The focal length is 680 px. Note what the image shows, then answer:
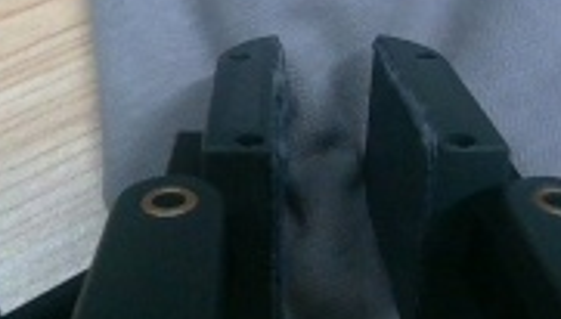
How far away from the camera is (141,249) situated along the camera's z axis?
0.07m

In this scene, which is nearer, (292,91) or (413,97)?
(413,97)

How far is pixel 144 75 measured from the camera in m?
0.10

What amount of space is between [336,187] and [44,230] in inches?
1.87

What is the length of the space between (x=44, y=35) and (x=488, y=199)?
8.7 centimetres

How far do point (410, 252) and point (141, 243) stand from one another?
0.107ft

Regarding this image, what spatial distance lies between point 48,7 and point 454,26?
0.248ft

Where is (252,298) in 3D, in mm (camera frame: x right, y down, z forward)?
(-3, 16, 80)

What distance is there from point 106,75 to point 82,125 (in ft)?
0.04

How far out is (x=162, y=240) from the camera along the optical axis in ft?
0.22

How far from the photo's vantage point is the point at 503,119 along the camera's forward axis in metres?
0.10

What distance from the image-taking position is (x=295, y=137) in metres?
0.10

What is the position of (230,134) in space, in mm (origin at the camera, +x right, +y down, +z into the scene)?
(-6, -3, 76)

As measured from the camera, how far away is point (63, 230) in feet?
0.36

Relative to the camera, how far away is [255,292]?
0.08 meters

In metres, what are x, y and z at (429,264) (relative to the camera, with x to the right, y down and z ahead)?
(0.017, 0.012, 0.079)

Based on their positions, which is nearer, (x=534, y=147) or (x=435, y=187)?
(x=435, y=187)

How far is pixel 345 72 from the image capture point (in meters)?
0.10

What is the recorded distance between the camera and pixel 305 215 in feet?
0.31
